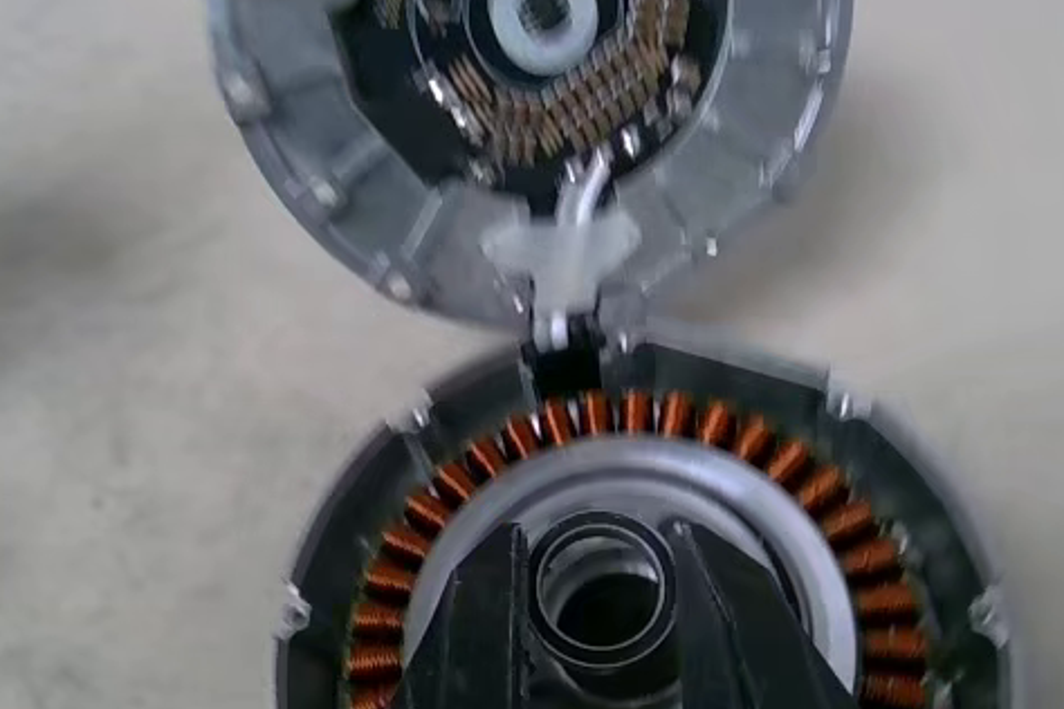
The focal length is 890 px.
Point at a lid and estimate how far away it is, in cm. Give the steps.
Pixel: (524, 99)
Edge pixels: (230, 106), (829, 106)
Size in the image = 829 - 230 = 599 px
Real size ≈ 7.9 cm
Distance from the camera = focal length * real size / size in the image = 890 * 7.9 / 599 = 11.7 cm
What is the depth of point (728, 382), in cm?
11.0
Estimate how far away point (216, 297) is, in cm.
16.6
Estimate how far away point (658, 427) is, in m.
0.110
